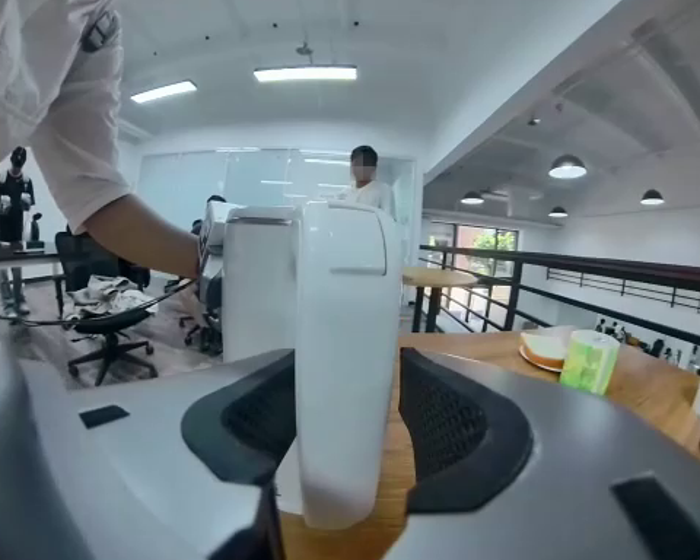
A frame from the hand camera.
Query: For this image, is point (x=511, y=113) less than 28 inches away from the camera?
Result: No
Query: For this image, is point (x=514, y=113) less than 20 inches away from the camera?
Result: No
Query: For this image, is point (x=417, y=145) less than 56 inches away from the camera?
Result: No
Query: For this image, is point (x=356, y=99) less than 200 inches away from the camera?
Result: Yes
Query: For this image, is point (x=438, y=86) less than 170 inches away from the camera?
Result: Yes
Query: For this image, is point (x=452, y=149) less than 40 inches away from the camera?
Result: No
